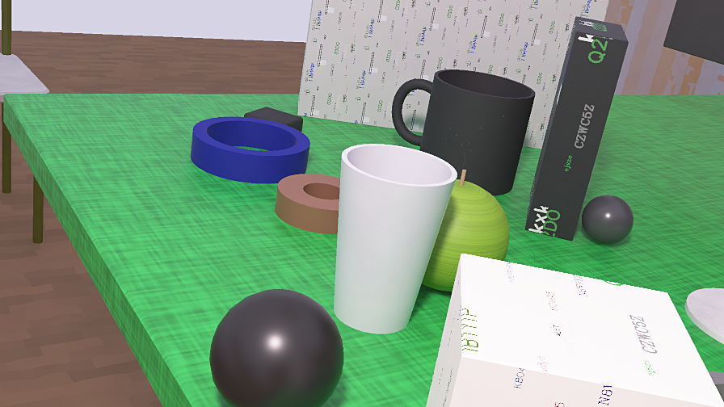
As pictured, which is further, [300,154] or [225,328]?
[300,154]

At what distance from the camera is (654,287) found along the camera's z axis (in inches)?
23.47

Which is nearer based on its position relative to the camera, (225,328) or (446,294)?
(225,328)

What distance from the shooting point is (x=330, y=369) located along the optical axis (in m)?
0.364

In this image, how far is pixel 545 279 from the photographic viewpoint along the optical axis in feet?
0.912

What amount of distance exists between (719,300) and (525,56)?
13.68 inches

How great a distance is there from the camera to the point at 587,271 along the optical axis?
0.604 m

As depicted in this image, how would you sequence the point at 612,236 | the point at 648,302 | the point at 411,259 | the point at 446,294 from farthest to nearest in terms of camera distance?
the point at 612,236 → the point at 446,294 → the point at 411,259 → the point at 648,302

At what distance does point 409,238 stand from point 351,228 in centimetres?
3.3

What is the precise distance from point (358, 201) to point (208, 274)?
0.400 ft

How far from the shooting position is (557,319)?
0.829 feet

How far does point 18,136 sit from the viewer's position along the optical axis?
0.720 m

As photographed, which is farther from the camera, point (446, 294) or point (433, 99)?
point (433, 99)

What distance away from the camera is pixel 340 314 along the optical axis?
1.575 ft

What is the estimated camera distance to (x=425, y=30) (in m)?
0.824

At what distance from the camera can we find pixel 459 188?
51.7 centimetres

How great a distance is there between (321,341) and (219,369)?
0.152ft

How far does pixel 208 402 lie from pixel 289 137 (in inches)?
14.19

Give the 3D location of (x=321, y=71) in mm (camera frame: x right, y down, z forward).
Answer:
(-41, -134, 834)

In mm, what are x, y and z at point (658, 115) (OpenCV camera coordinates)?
(408, -122, 1131)

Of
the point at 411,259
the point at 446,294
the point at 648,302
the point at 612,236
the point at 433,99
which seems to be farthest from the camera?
the point at 433,99

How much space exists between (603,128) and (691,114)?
62.6 centimetres

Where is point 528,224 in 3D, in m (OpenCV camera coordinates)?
(0.133, 0.016, 0.656)
